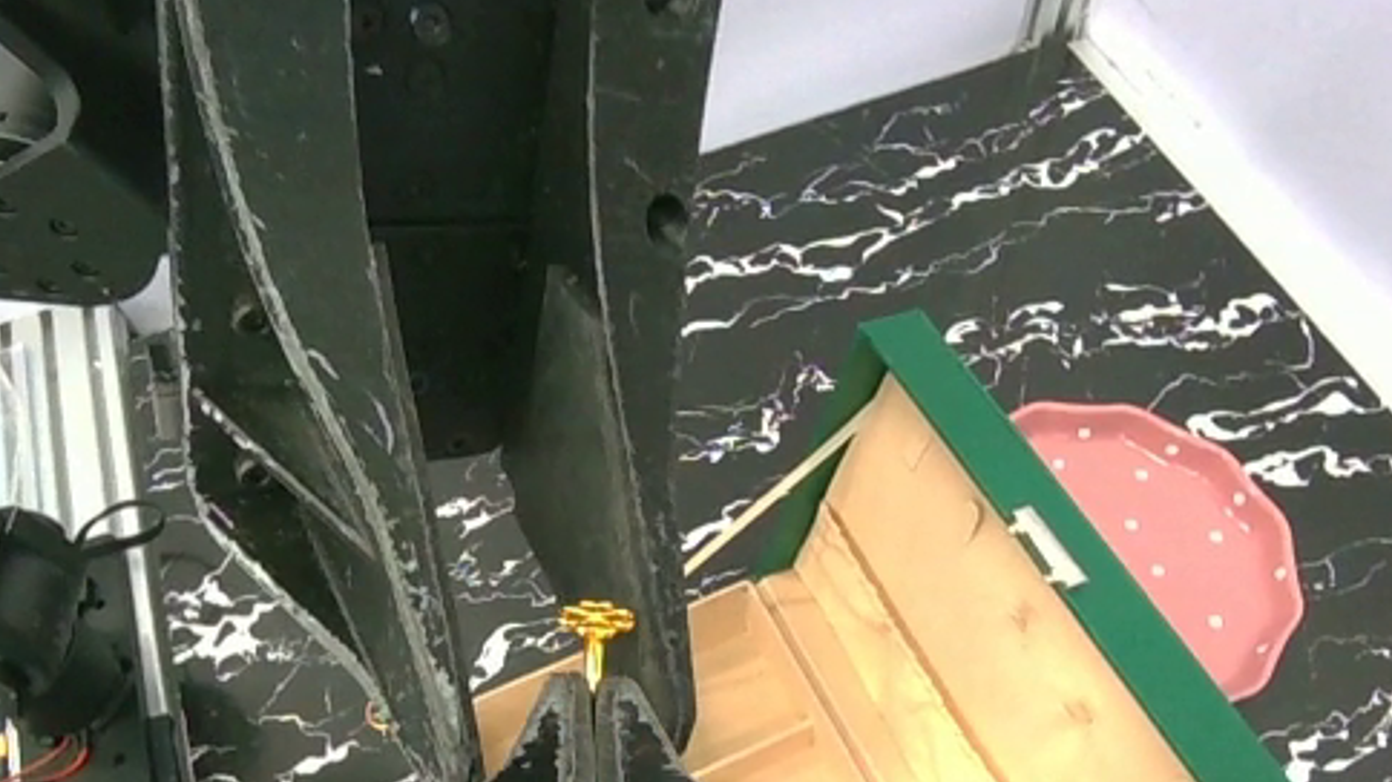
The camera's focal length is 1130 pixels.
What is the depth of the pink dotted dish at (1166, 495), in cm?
60.5
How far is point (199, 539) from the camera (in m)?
0.68
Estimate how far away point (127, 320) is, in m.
0.80
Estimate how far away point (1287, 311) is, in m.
0.68
